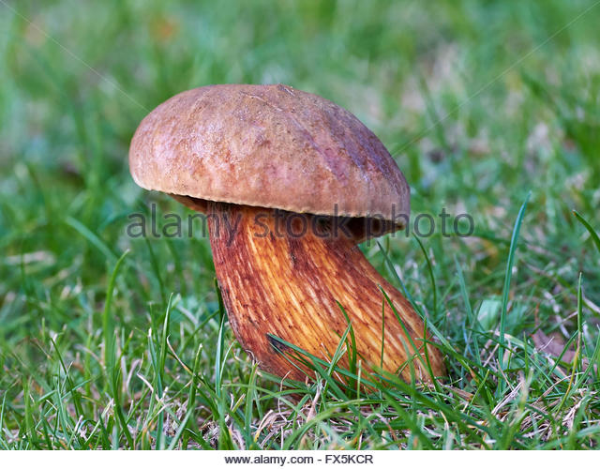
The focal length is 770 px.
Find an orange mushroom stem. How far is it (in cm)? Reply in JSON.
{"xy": [311, 295], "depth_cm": 28.7}
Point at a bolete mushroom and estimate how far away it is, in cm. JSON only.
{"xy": [290, 219], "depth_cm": 28.9}
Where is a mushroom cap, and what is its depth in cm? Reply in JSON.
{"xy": [268, 154], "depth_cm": 25.9}
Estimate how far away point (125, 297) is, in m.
0.379
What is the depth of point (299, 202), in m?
0.257
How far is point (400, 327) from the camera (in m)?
0.293
